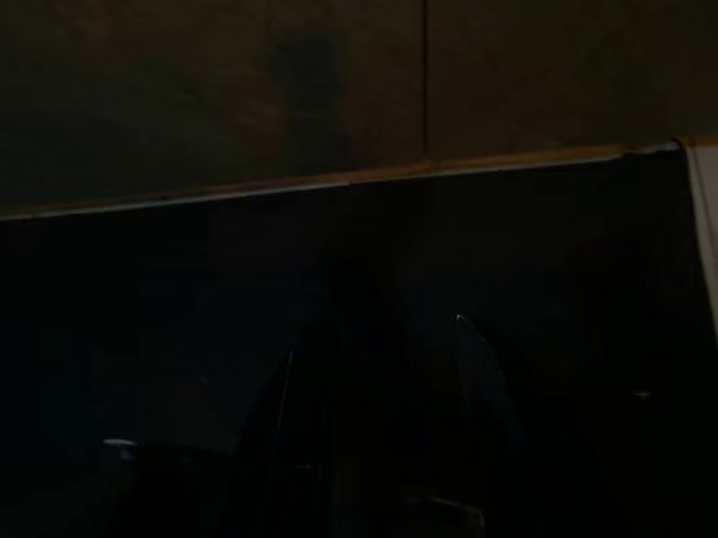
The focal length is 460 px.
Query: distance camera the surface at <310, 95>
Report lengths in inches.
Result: The surface at <310, 95> sits about 17 in away.
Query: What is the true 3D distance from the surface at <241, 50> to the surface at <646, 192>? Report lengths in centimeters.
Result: Approximately 55 cm.
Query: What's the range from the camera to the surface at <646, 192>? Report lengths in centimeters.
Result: It's about 62 cm away.
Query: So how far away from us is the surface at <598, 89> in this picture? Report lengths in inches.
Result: 17 in from the camera.
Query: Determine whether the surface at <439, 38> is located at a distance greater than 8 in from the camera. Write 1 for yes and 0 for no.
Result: 1
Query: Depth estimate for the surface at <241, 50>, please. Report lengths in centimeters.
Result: It's about 36 cm away.
